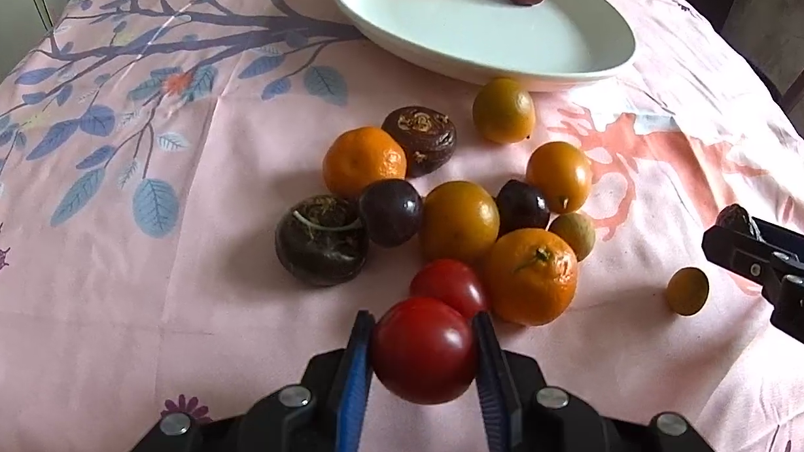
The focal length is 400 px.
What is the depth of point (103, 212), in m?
0.172
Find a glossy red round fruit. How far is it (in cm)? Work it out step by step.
Pixel: (448, 280)
Opposite edges: (419, 270), (486, 302)
Span in pixels = √((486 − 419)² + (302 − 270)²) = 74 px
Physical span ≈ 2.9 cm
Depth = focal length × physical span / span in pixels = 400 × 2.9 / 74 = 15.7 cm
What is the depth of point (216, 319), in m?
0.153
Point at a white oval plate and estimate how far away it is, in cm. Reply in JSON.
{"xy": [459, 26], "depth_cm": 29.5}
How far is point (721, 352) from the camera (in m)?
0.163
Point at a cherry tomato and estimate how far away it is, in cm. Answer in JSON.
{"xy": [422, 351], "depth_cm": 10.0}
